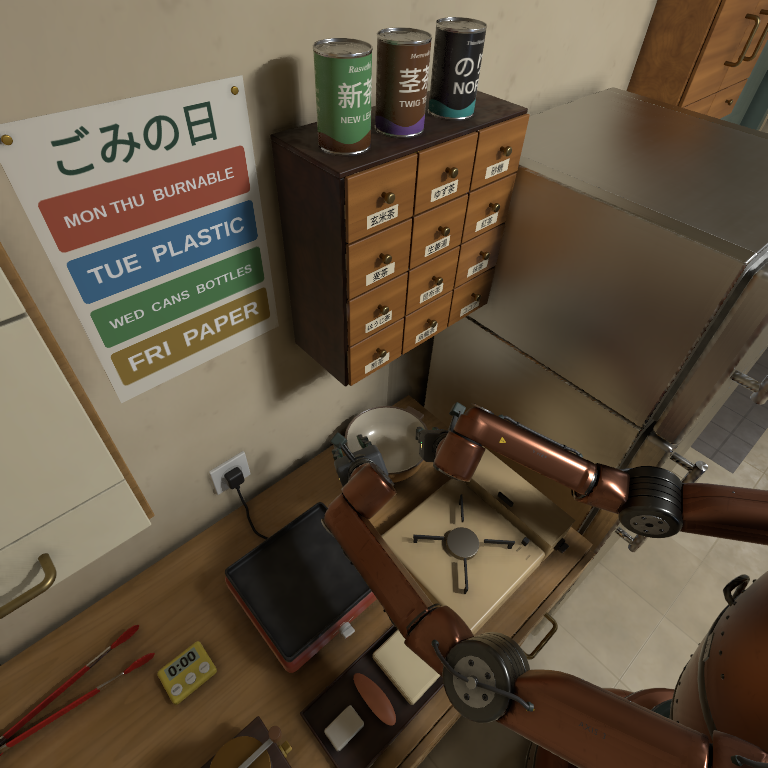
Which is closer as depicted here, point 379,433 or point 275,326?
point 275,326

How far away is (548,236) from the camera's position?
93.3cm

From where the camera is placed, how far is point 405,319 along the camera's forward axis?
940 mm

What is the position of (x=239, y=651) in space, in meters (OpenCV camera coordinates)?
(-0.276, 0.510, 0.981)

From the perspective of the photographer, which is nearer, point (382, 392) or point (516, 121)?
point (516, 121)

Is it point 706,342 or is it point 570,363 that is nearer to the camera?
point 706,342

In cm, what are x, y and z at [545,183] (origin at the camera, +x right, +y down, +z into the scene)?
(27.9, -34.6, 88.7)

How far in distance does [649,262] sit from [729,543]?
5.625 ft

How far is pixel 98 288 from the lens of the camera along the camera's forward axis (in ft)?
2.273

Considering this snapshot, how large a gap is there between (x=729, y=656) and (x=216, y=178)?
97.3 centimetres

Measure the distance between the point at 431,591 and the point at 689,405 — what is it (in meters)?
0.584

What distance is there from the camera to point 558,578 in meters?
1.103

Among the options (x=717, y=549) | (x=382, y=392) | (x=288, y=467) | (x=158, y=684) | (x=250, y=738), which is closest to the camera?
(x=250, y=738)

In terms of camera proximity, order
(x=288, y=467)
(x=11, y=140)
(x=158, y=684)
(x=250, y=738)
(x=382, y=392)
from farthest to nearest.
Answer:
(x=382, y=392), (x=288, y=467), (x=158, y=684), (x=250, y=738), (x=11, y=140)

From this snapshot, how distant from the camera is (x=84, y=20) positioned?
1.729 feet

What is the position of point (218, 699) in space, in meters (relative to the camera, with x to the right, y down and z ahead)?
(-0.298, 0.568, 0.925)

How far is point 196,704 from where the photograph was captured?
36.17 inches

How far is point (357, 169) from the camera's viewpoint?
67.5 centimetres

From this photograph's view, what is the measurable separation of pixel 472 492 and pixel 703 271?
0.643 metres

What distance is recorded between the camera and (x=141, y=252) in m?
0.706

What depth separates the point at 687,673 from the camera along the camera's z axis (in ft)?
2.788

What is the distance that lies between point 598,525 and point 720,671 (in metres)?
0.485

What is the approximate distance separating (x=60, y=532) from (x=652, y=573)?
1997 millimetres
